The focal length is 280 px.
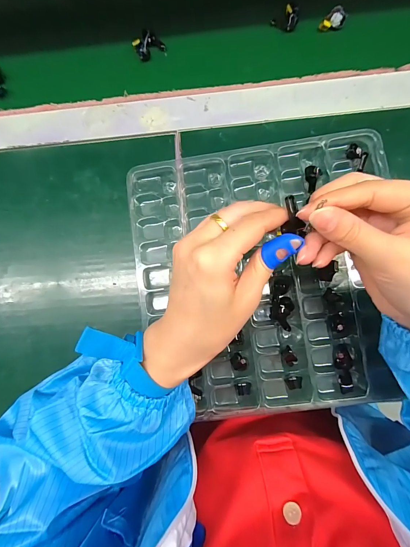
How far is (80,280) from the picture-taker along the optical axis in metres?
0.304

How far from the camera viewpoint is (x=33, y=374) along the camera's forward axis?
0.298 m

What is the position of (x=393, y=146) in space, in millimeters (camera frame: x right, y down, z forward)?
(198, -134, 292)

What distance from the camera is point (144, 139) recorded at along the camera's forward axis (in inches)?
12.30

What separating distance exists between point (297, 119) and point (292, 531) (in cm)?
35.4

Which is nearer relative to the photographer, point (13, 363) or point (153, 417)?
point (153, 417)

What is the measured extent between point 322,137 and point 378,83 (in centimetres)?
10.0

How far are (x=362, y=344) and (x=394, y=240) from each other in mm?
132

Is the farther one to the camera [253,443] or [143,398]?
[253,443]

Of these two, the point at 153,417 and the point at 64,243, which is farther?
the point at 64,243

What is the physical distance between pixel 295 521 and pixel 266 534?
0.020 m

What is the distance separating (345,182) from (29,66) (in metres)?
0.412

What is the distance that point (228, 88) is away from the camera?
31.1 centimetres

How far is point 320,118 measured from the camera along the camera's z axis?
0.985 ft

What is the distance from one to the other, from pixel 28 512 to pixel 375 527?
0.760 ft

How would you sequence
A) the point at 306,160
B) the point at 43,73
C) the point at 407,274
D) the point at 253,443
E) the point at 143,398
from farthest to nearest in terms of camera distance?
the point at 43,73 → the point at 306,160 → the point at 253,443 → the point at 143,398 → the point at 407,274

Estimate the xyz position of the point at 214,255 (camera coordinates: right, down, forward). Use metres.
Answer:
(0.006, -0.011, 0.165)

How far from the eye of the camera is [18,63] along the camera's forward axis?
0.346 m

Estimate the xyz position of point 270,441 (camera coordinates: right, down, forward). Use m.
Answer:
(0.054, 0.138, 0.229)

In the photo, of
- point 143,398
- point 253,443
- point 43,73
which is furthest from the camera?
point 43,73

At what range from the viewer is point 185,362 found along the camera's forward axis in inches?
7.75

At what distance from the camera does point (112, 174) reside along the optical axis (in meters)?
0.311

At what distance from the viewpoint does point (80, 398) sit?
0.684 ft
